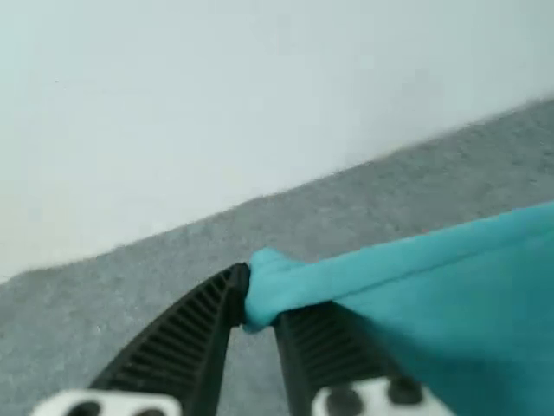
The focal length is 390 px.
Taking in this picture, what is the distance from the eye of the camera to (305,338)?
9.9 cm

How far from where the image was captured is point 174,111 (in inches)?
14.76

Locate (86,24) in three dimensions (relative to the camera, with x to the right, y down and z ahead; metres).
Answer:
(-0.140, -0.138, 0.304)

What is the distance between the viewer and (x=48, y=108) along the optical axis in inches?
14.05

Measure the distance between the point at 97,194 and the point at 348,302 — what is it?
0.380 meters

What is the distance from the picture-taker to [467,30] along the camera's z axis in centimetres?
35.2

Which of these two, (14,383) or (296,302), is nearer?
(296,302)

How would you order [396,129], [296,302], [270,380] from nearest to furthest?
1. [296,302]
2. [270,380]
3. [396,129]

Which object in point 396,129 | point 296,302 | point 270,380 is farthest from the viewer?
point 396,129

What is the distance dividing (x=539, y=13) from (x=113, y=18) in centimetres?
35.9

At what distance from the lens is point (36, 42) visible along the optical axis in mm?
313

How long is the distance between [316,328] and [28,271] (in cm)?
45.4

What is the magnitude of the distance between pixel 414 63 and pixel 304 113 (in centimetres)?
11.1

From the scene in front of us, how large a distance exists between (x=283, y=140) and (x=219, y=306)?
31.0 cm

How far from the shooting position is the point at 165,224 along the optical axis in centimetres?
46.0

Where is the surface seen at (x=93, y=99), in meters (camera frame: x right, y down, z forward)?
(-0.157, -0.094, 0.353)

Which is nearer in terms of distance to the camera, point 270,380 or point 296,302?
point 296,302

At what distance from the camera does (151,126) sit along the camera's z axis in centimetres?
38.3

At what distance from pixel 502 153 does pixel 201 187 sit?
288 mm

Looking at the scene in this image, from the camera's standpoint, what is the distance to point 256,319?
12.0 cm

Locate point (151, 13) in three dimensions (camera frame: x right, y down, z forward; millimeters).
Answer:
(-91, -147, 305)

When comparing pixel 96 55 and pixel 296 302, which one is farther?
pixel 96 55

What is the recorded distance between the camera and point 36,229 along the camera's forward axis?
45.8 cm
